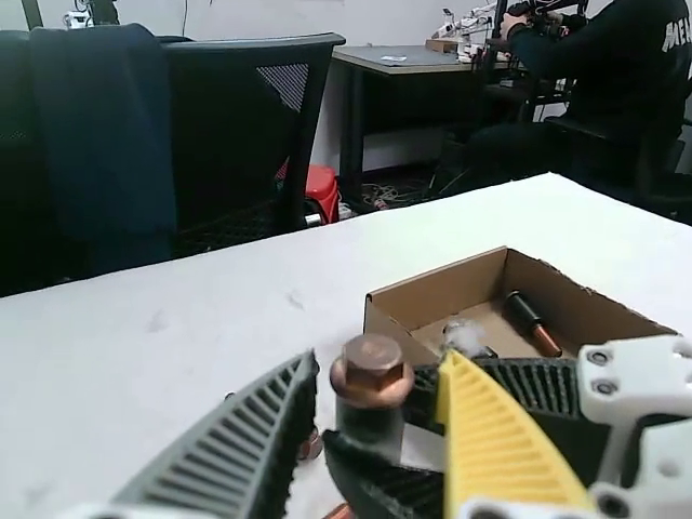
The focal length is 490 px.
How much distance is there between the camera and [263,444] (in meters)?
0.088

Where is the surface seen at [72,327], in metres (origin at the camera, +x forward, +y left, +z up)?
(0.420, 0.236, -0.057)

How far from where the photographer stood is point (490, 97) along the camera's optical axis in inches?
93.80

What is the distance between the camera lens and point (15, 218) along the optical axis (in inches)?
21.71

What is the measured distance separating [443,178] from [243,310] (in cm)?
229.4

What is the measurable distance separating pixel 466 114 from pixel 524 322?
2.650m

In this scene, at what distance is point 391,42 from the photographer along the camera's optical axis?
2.702m

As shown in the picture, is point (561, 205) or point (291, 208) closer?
point (561, 205)

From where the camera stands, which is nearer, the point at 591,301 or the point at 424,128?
the point at 591,301

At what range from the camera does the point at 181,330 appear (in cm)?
41.3

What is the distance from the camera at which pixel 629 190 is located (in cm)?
176.4

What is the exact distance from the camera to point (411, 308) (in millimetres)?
388

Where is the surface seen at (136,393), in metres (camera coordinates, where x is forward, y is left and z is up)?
(0.349, 0.151, -0.095)

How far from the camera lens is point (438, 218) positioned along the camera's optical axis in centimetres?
60.5

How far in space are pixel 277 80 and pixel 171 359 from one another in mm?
435

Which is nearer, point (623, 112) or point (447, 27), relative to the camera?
point (623, 112)

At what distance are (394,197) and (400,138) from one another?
0.371 metres

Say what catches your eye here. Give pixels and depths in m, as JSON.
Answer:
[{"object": "held sleeve", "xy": [368, 420], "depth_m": 0.124}]
